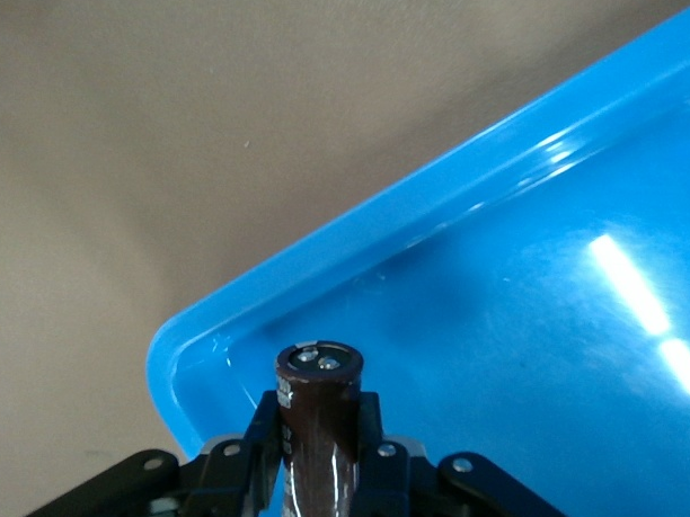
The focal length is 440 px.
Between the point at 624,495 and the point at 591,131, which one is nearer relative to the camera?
the point at 591,131

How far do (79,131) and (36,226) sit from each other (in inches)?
2.37

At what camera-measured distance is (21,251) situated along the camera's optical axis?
0.235 m

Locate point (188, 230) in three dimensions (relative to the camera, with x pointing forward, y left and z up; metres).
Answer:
(0.202, 0.072, 0.013)

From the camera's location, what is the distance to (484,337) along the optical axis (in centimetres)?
17.2

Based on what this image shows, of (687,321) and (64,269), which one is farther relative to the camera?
(64,269)

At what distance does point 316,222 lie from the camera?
183 mm

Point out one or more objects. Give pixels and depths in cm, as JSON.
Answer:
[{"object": "dark brown capacitor", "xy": [318, 444], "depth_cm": 13.5}]

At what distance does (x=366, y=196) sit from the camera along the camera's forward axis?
17.5 centimetres

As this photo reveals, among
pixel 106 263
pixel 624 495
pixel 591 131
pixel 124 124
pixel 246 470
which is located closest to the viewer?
pixel 246 470

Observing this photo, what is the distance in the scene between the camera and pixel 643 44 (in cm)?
11.3

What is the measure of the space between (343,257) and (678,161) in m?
0.113

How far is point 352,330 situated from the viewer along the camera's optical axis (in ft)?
0.614

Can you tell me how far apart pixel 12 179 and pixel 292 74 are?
6.38 inches

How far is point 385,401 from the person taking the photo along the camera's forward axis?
0.627 feet

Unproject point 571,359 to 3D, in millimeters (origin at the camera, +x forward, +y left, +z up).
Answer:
(165, -87, -39)

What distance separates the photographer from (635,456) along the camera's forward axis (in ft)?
0.548

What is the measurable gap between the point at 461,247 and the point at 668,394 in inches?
3.67
